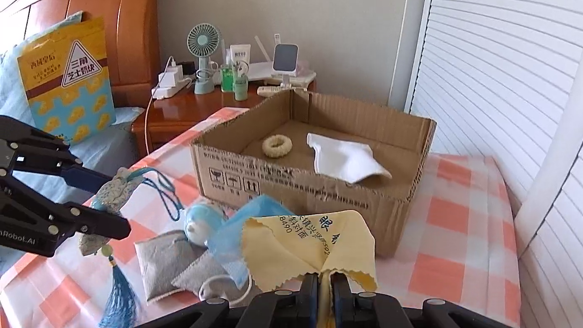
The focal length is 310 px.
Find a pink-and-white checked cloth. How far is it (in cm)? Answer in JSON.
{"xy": [462, 255], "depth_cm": 33.1}
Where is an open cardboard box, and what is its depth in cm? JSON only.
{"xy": [294, 182], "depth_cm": 30.7}
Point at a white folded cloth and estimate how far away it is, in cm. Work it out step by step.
Location: (346, 161)
Opposite edges: (314, 155), (387, 170)
Span in the image = √((387 - 314)² + (170 - 155)²) = 75 px
Real span ≈ 9.6 cm
Depth = focal length × real span / span in the image = 310 × 9.6 / 75 = 39.7 cm
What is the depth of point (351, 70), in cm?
101.7
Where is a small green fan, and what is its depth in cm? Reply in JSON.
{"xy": [204, 41], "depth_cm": 76.0}
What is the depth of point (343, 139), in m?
0.508
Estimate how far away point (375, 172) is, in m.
0.380
